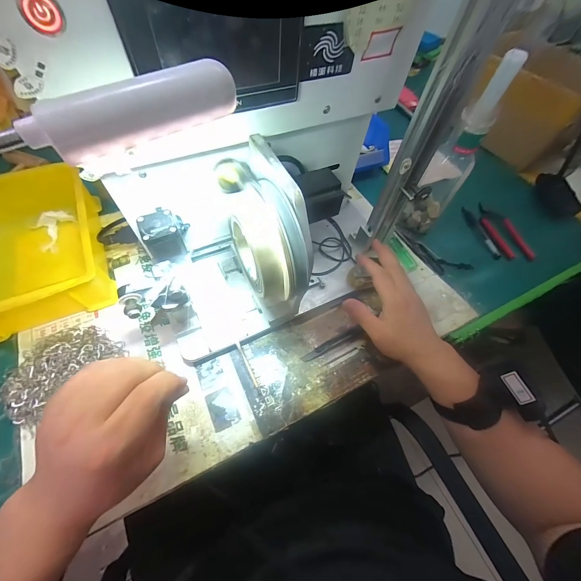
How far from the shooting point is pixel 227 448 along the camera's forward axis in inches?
12.15

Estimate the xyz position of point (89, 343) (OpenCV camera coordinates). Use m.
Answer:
(-0.259, 0.068, 0.350)

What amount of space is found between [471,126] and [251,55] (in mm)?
302

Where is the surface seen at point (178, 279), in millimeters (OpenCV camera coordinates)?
(-150, -15, 365)

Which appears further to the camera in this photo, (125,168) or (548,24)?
(548,24)

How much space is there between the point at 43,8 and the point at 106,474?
0.29m

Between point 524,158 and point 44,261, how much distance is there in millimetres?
907

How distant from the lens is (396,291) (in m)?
0.34

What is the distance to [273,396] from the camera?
13.35 inches

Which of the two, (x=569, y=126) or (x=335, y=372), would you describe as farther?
(x=569, y=126)

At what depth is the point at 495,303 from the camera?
0.42m

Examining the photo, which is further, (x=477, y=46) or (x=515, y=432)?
(x=515, y=432)

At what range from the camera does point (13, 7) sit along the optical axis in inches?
6.06

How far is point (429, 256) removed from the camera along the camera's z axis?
18.11 inches

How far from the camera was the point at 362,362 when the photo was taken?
368mm

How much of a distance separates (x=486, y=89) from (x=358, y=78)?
0.17 meters

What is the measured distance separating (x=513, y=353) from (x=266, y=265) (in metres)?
1.18

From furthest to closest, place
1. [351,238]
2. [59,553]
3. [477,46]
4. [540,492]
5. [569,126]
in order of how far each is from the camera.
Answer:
[569,126] > [351,238] > [540,492] > [477,46] > [59,553]

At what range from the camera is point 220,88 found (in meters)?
0.12

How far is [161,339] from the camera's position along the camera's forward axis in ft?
1.21

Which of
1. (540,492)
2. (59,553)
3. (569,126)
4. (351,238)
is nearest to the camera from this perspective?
(59,553)

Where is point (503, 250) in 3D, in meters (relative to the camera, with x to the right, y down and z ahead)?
(0.357, -0.067, 0.457)

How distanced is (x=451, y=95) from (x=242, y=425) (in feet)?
1.31
